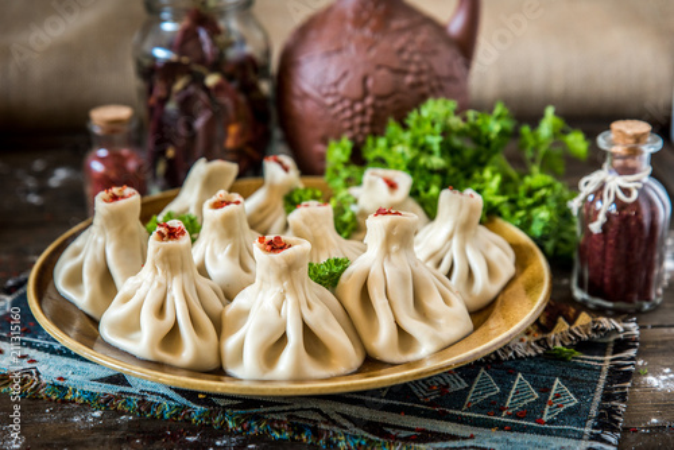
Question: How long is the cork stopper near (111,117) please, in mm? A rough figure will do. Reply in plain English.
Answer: Around 32 mm, longest side.

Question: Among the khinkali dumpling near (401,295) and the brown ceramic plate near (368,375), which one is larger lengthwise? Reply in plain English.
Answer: Going with the brown ceramic plate.

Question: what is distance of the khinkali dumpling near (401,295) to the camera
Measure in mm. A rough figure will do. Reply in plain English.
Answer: Roughly 658 mm.

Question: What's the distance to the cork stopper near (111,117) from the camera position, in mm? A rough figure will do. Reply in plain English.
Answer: Looks like 893 mm.

